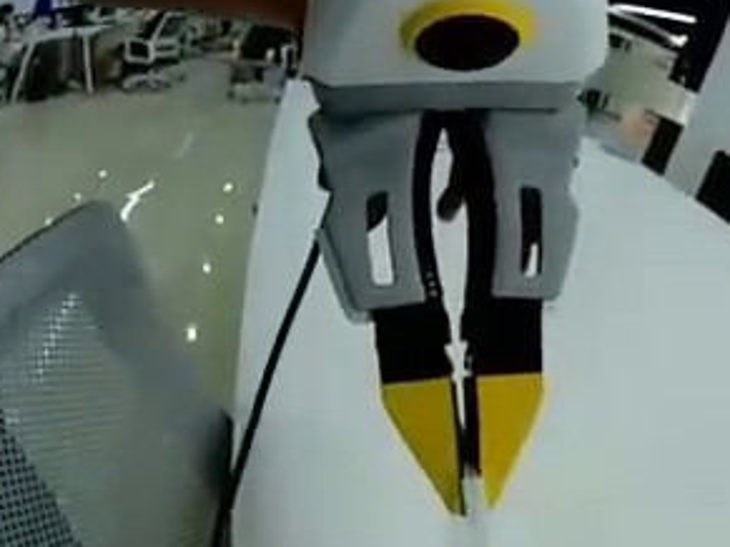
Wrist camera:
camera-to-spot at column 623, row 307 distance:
58.2 centimetres
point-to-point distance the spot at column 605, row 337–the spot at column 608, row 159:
119.6 centimetres
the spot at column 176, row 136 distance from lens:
387.1 centimetres
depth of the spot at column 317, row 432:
33.0 centimetres
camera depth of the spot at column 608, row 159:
151.0 centimetres
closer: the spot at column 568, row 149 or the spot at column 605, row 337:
The spot at column 568, row 149
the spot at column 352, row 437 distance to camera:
33.1 centimetres
